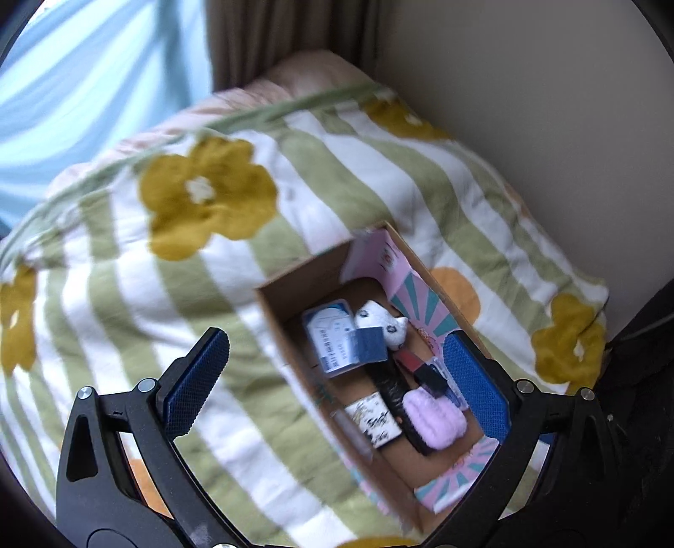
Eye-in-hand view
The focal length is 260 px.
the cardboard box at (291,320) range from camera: 13.0 inches
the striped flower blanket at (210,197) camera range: 15.0 inches
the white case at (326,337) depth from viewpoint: 11.7 inches
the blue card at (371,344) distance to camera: 10.4 inches
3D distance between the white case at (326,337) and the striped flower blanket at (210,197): 11.3 inches
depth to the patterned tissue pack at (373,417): 10.2 inches
